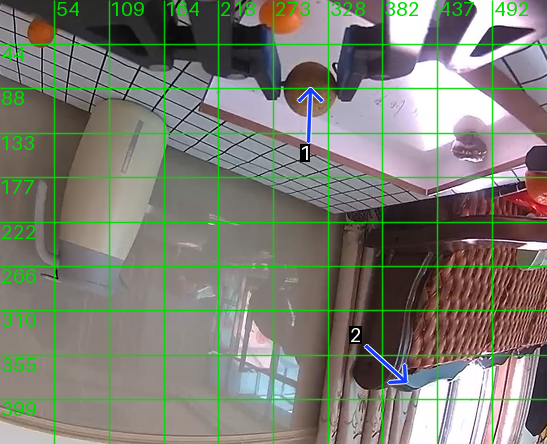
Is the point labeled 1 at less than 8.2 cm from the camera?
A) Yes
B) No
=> B
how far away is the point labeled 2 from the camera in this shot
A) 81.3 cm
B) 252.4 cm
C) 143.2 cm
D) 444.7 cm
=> A
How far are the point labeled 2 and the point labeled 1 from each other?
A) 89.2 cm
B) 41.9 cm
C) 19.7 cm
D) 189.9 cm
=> A
